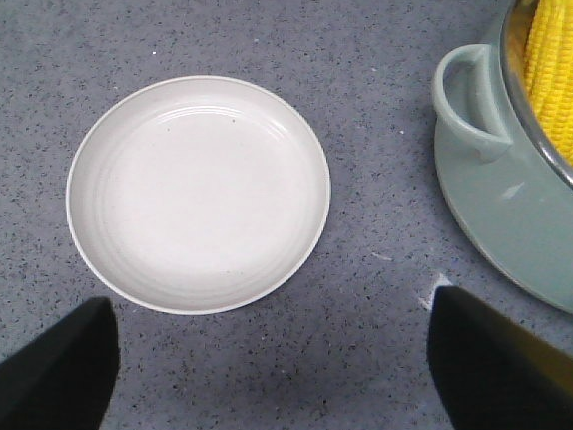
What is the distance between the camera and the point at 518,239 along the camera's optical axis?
0.318m

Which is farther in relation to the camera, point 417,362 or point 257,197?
point 257,197

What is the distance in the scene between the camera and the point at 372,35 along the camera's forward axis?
1.527ft

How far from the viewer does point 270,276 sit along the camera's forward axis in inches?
13.86

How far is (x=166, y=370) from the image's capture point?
342mm

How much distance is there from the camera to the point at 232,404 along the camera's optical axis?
0.338 meters

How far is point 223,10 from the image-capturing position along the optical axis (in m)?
0.466

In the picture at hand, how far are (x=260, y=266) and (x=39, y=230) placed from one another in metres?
0.171

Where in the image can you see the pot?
(523,182)

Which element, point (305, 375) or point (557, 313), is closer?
point (305, 375)

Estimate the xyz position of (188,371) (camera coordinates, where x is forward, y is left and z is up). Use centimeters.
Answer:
(34.3, 6.7, -10.7)

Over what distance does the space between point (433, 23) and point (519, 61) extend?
0.195m

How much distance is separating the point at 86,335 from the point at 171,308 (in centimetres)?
24.2

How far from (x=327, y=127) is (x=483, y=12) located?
0.203m

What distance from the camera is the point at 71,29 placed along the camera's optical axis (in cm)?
44.8

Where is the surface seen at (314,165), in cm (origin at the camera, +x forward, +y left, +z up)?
(38.4, -2.2, 3.9)

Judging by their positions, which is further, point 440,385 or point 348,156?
point 348,156

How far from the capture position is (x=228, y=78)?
40.2 centimetres
